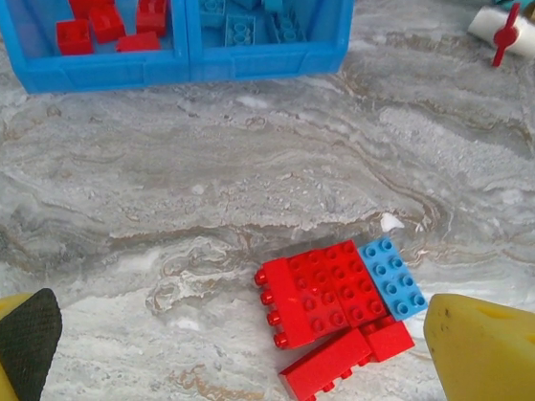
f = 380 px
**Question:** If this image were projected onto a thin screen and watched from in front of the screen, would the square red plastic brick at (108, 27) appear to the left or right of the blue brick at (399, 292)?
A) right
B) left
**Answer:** B

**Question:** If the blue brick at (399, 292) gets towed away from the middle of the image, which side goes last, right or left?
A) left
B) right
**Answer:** A

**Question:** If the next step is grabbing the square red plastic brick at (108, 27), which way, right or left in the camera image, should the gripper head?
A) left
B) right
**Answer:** A

